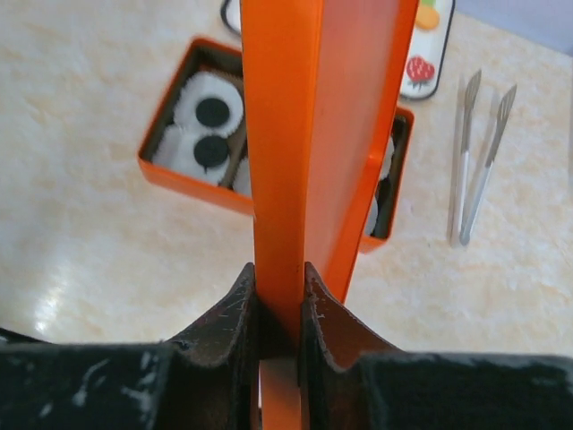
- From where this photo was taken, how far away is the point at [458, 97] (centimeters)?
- 62.5 centimeters
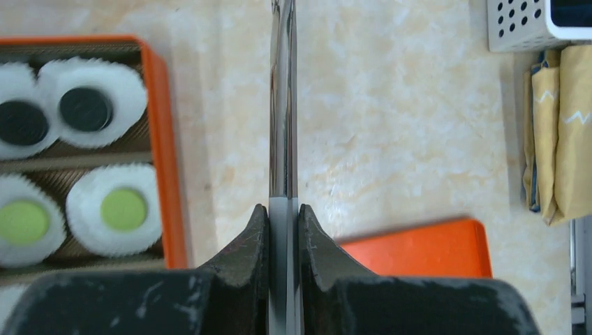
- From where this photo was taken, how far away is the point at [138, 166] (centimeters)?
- 30.9 centimeters
